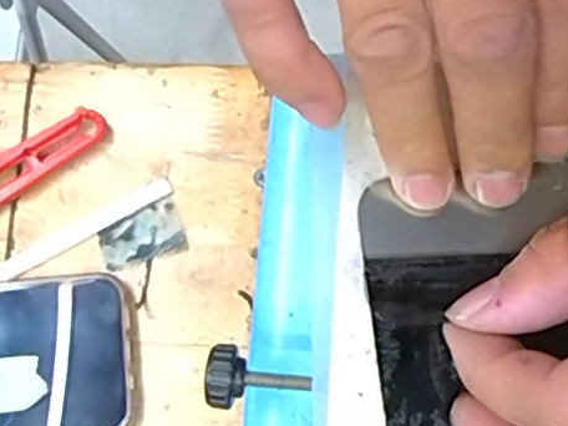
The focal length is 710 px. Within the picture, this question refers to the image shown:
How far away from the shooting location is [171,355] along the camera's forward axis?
324 millimetres

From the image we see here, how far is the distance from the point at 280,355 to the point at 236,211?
0.110m

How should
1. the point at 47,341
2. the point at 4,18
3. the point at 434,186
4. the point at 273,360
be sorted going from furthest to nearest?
the point at 4,18 > the point at 47,341 > the point at 273,360 > the point at 434,186

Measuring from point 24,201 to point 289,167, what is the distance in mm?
151

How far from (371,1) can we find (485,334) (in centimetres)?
8.2

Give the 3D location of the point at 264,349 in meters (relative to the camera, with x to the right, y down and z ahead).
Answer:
(-0.007, 0.048, 0.249)

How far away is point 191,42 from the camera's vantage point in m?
1.123

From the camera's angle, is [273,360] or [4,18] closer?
[273,360]

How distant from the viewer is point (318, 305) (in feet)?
0.792

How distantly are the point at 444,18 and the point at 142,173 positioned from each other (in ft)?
0.716

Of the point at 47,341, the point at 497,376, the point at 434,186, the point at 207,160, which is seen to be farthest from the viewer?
the point at 207,160

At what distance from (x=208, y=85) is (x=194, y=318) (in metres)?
0.116

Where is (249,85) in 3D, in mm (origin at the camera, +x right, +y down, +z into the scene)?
(-17, -64, 356)

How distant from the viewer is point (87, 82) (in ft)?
1.168

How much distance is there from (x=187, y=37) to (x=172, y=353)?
34.37 inches

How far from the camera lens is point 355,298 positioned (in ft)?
0.638

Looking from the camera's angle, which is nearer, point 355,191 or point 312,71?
point 312,71

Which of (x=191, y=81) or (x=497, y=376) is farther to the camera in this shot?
(x=191, y=81)

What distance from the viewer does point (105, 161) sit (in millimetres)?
348

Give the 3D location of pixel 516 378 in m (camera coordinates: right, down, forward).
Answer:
(0.050, 0.036, 0.153)

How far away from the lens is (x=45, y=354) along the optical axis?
1.021 feet

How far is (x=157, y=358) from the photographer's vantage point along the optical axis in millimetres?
324

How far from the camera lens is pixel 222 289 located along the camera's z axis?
332mm
